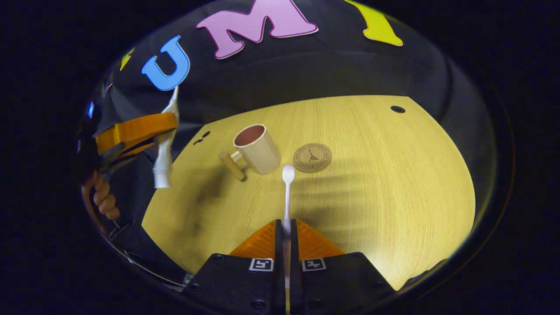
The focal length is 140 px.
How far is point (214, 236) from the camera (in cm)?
24.1
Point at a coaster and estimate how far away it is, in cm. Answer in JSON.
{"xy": [311, 157], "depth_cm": 31.1}
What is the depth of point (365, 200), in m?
0.200
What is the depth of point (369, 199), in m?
0.199
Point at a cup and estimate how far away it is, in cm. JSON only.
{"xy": [257, 148], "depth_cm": 26.5}
